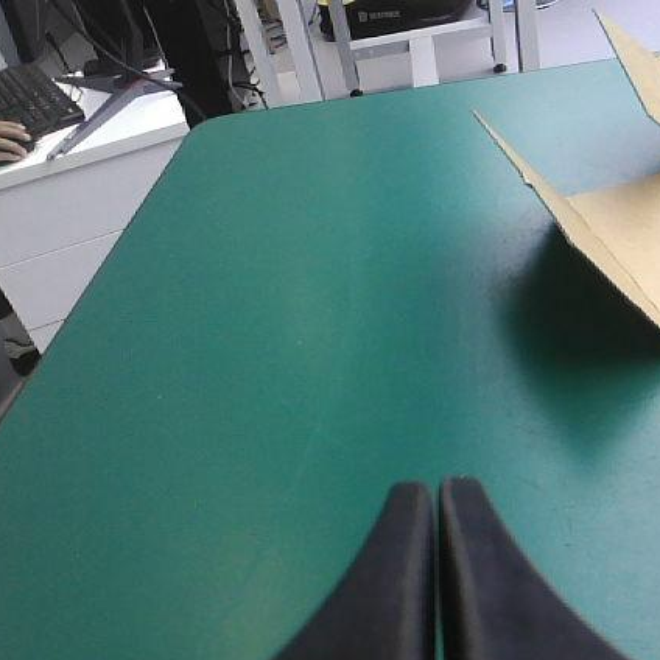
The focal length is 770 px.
Operator: Estimate how far the pale sheen @ (340, 280) sits to the left or right of the gripper tips. Answer in mm. No need to be exact.
Robot: left by 52 mm
Operator: remaining fingertip advance to the pale sheen @ (340, 280)? Answer in mm. No need to be exact.
Robot: 362 mm
